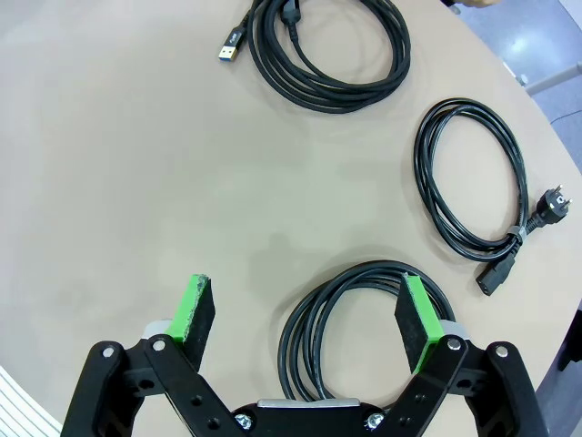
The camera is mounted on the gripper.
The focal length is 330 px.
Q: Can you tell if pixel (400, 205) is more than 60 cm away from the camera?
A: no
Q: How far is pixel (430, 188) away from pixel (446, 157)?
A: The segment joining pixel (430, 188) and pixel (446, 157) has a length of 4.3 cm.
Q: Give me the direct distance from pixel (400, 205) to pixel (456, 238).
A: Pixel (456, 238) lies at a distance from pixel (400, 205) of about 6.3 cm.
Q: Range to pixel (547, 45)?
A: As far as I can tell, pixel (547, 45) is 149.2 cm from the camera.
